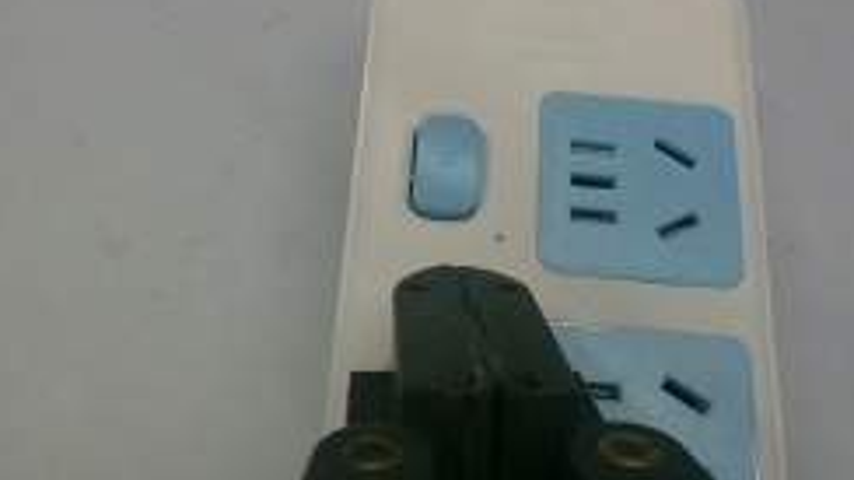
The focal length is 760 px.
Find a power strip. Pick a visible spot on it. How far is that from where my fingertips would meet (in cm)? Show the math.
Where the fingertips would meet: at (447, 331), depth ≈ 11.2 cm
Power strip: at (554, 169), depth ≈ 12.8 cm
Ahead = object depth - fingertip depth = 12.8 - 11.2 = 1.6 cm
Right of the fingertips ≈ 1.9 cm
Down from the fingertips ≈ -2.6 cm
Distance = √(ahead² + right² + down²) = √(1.6² + 1.9² + (-2.6)²) = 3.6 cm
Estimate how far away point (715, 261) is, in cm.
12.4
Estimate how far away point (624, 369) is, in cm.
11.7
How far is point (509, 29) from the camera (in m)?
0.137
